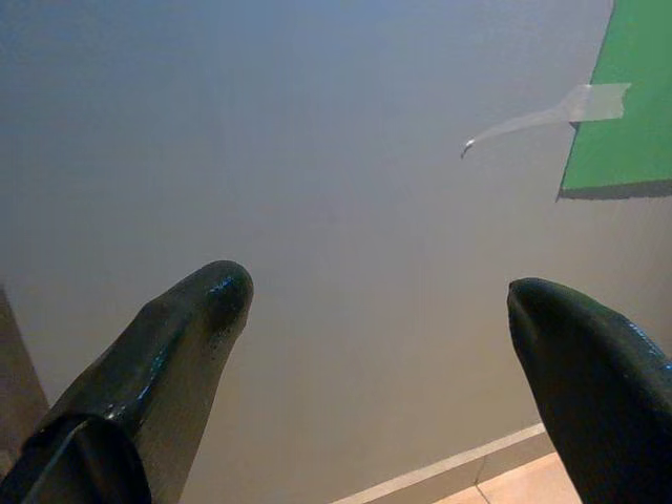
What is the distance between the camera and the spot at (x=605, y=470)? No need to be exact.
Answer: The z-distance from the camera to the spot at (x=605, y=470) is 0.07m.
what is distance of the spot at (x=126, y=95) to the camera
No need to be exact.
Answer: The spot at (x=126, y=95) sits 0.34m from the camera.
ok so the spot at (x=375, y=97) and the spot at (x=168, y=324), which one is further away from the camera in this shot
Answer: Of the spot at (x=375, y=97) and the spot at (x=168, y=324), the one sitting further away is the spot at (x=375, y=97).
I'd like the distance from the camera to the spot at (x=148, y=33). No need to be exact.
Answer: The camera sees the spot at (x=148, y=33) at a depth of 0.32m.
depth from camera for the spot at (x=624, y=397)
No need to be exact.
Answer: Looking through the camera, the spot at (x=624, y=397) is about 0.06m away.
What distance is the spot at (x=630, y=343) from the camera at? No need to be exact.
Answer: By my estimate, the spot at (x=630, y=343) is 0.07m from the camera.
